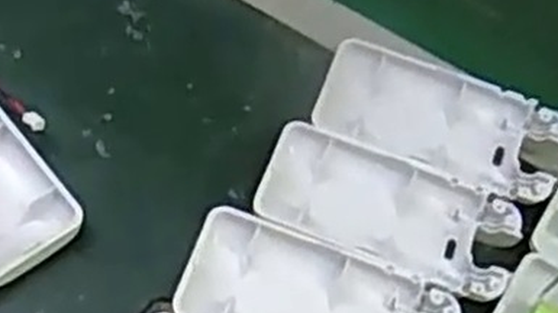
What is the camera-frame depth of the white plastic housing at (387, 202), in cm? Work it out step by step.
Edges: (262, 174), (508, 273)
True span across the line of sight ≈ 10.0 cm
Span in pixels = √((508 - 262)² + (273 - 174)²) = 265 px
Focal length ≈ 990 px
Depth = focal length · true span / span in pixels = 990 · 10.0 / 265 = 37.4 cm
